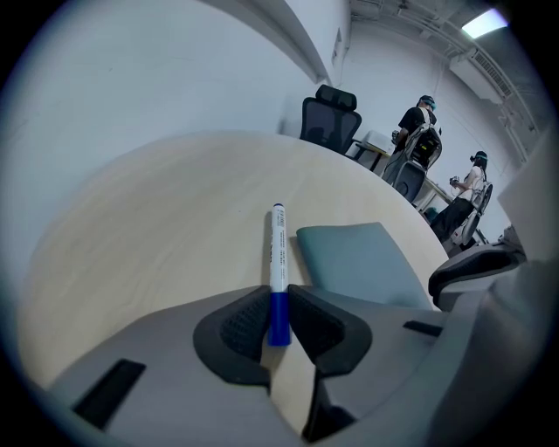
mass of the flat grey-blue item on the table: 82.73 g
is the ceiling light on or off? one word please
on
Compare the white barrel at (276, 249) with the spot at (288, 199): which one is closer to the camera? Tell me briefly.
The white barrel at (276, 249), by the look of it.
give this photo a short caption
gripper at a marker on a table
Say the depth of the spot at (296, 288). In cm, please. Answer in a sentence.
It's about 9.9 cm away.
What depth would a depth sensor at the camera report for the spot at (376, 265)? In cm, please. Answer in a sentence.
I'd say 13.0 cm.
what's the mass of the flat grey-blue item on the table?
its mass is 82.73 g.
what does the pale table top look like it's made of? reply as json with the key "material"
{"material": "wood"}
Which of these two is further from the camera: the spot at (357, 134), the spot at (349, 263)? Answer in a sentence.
The spot at (357, 134) is further away.
